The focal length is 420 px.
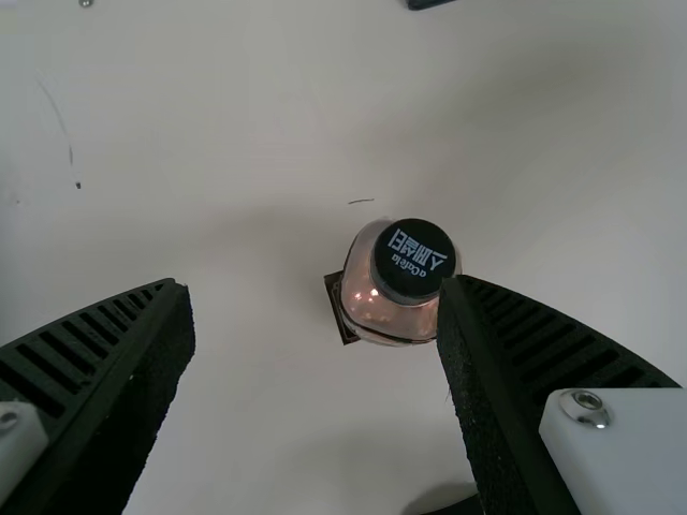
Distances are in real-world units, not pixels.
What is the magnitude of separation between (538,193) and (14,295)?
1.548ft

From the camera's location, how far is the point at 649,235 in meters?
0.374

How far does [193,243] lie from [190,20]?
242 mm

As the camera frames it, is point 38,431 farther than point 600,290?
No

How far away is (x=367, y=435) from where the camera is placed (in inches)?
12.93

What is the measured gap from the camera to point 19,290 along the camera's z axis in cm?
35.7

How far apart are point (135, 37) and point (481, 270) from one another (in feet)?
1.358

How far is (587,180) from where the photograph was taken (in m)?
0.388

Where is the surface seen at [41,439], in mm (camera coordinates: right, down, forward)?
(-47, 29, 64)

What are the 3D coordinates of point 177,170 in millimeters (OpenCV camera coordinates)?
(-154, -75, 388)

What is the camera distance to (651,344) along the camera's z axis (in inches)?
13.72

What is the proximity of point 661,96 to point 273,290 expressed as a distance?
0.425 m

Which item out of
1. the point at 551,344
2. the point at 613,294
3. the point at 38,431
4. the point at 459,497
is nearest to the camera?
the point at 38,431

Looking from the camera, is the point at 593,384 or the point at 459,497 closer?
the point at 593,384

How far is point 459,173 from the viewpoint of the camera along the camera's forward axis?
1.276 ft

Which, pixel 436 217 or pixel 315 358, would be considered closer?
pixel 315 358

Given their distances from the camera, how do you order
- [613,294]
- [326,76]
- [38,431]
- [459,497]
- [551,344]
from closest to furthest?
[38,431] → [551,344] → [459,497] → [613,294] → [326,76]

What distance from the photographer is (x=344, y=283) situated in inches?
9.59

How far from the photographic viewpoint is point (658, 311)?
0.356 m

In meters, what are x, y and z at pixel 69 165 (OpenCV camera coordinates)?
(-0.257, -0.080, 0.388)

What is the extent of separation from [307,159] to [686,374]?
1.220 ft

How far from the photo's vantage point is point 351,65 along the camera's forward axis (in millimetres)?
419
